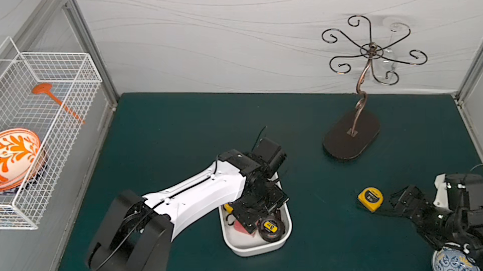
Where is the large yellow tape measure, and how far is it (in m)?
(370, 197), 0.969 m
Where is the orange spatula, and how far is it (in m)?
(40, 88), 0.798 m
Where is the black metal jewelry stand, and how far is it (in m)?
(352, 137), 1.110 m
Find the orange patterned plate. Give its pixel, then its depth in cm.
(6, 156), 65.0 cm
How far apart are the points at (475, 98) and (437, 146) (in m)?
0.262
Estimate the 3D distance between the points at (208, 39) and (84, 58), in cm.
40.4
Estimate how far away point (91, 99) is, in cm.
77.8
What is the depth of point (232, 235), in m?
0.913
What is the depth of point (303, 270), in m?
0.866
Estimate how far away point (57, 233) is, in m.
0.935
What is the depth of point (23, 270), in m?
0.812
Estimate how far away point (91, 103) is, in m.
0.772
